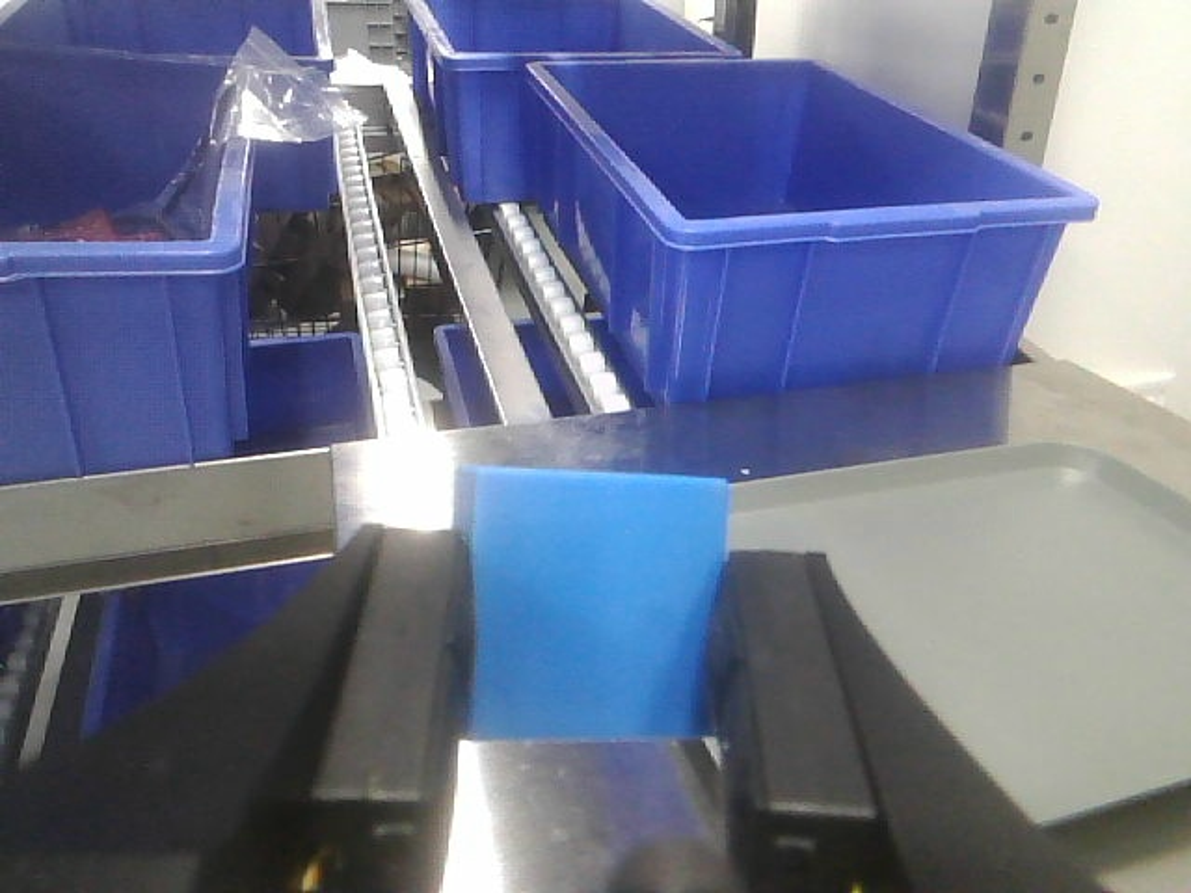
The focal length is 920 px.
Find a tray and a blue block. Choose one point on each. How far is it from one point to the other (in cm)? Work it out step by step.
Tray: at (987, 616), depth ~ 46.9 cm
Blue block: at (592, 599), depth ~ 11.7 cm
Difference across the image ~ 22.5 cm
Depth difference = 46.9 - 11.7 = 35.2 cm
Total distance = sqrt(difference across the image**2 + depth difference**2) = sqrt(22.5**2 + 35.2**2) = 41.8 cm
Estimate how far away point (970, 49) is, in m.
0.89
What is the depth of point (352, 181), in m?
1.13
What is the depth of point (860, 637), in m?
0.10
